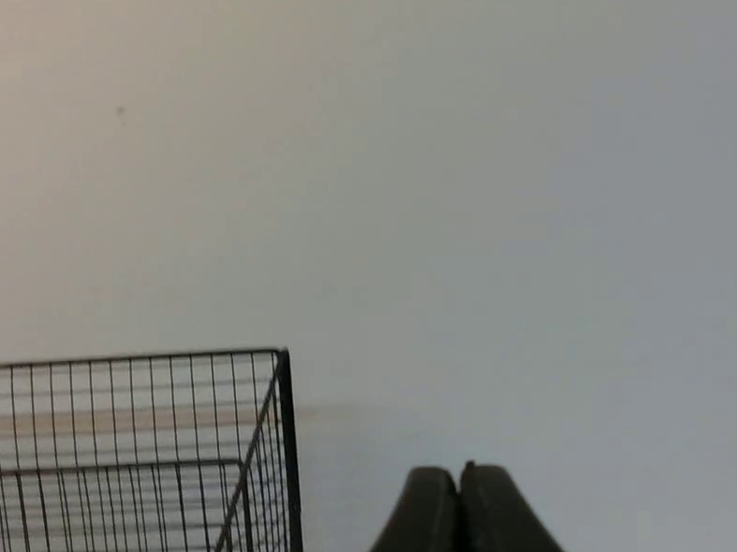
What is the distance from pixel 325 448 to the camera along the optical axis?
59.6 cm

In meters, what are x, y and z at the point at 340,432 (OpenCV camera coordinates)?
(-0.020, 0.110, 0.594)

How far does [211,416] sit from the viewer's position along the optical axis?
23.58 inches

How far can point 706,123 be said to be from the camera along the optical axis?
548 mm

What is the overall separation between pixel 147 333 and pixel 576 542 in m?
0.334

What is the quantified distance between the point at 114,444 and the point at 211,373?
86mm

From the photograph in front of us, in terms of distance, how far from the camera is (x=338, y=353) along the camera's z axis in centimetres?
58.7

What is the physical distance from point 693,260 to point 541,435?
157 millimetres

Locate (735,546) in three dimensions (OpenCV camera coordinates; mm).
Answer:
(255, 189, 570)

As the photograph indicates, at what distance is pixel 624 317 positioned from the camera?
56.3 cm

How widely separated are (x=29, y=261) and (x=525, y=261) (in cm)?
34.1

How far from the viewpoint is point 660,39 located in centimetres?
54.8

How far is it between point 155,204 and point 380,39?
0.616 ft

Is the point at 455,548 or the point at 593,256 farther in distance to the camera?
the point at 593,256

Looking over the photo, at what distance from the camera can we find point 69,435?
2.010ft

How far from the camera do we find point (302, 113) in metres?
0.575

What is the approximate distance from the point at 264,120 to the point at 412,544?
51.2 centimetres

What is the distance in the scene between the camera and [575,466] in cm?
57.7

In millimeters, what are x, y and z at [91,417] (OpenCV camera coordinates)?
(-193, 100, 610)

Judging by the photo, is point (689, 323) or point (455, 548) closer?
point (455, 548)

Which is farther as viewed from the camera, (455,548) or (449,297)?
(449,297)
